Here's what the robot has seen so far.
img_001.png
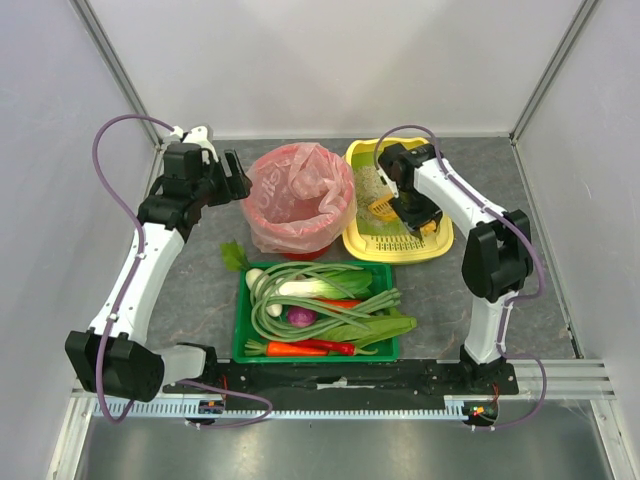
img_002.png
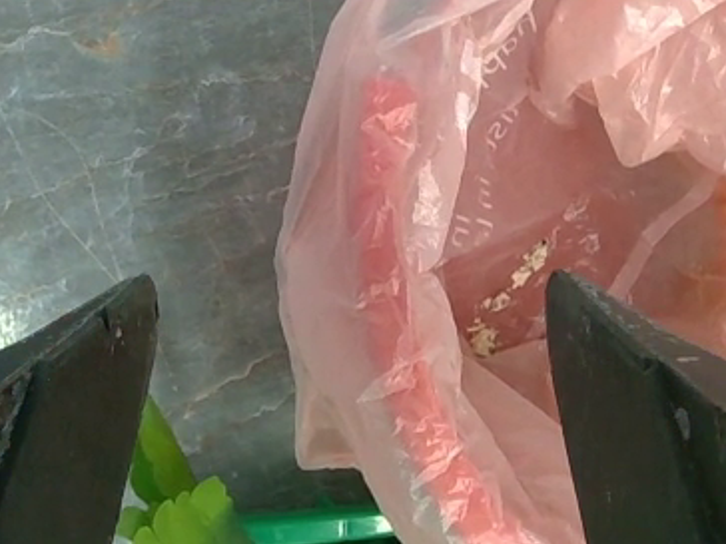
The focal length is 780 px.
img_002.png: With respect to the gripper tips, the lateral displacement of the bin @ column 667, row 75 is 107 mm to the right.
